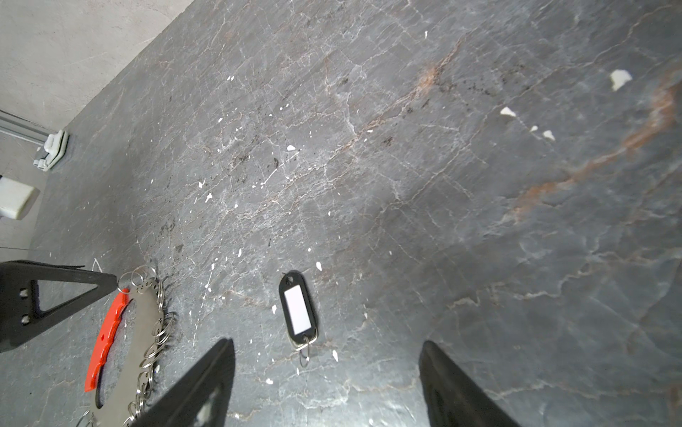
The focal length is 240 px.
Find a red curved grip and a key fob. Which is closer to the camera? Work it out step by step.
Red curved grip: at (110, 325), depth ≈ 28.7 cm
Key fob: at (297, 307), depth ≈ 17.7 cm
Depths: 17.7 < 28.7
Answer: key fob
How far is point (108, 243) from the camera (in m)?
0.348
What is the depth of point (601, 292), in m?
0.110
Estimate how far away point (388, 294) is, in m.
0.153
